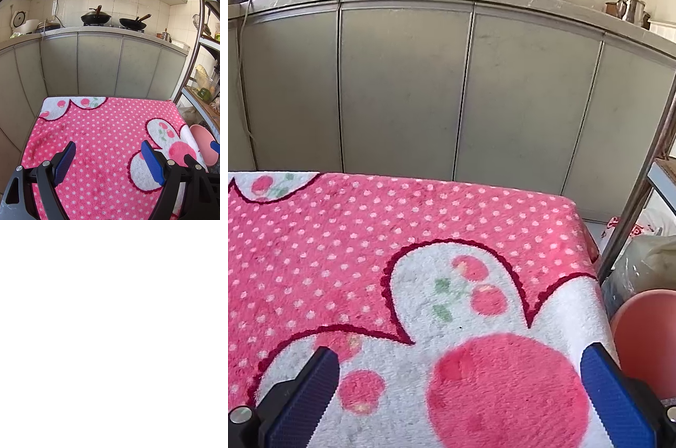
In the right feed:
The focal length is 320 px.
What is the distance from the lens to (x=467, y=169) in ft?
3.580

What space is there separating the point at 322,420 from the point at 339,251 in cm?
15.4

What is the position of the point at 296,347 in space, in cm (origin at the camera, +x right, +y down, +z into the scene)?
(-11.2, 8.6, 20.0)

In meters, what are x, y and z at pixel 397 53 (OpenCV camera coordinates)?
(-0.161, -0.510, 0.857)

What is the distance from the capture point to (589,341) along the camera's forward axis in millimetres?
214

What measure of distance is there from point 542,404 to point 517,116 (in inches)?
36.13

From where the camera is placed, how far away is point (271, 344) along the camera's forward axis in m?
0.198

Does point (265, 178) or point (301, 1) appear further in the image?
point (301, 1)

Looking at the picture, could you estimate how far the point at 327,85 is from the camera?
2.996ft

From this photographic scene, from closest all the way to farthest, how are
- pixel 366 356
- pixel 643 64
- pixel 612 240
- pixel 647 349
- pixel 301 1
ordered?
pixel 366 356, pixel 647 349, pixel 612 240, pixel 301 1, pixel 643 64

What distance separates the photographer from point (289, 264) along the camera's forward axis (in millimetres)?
261

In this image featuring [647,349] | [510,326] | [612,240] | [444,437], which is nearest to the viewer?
[444,437]

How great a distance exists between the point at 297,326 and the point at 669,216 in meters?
1.177

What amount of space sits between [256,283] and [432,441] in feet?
0.637

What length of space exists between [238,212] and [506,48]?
2.703 feet

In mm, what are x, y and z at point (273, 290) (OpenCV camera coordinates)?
(-150, 52, 237)

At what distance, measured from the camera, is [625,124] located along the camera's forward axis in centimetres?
93.9

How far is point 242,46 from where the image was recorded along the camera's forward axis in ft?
2.607

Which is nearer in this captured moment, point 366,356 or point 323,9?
point 366,356

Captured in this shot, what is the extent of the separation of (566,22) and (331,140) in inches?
32.86

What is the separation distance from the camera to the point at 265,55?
82.8 cm

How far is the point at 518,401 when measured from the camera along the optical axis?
18.4 cm
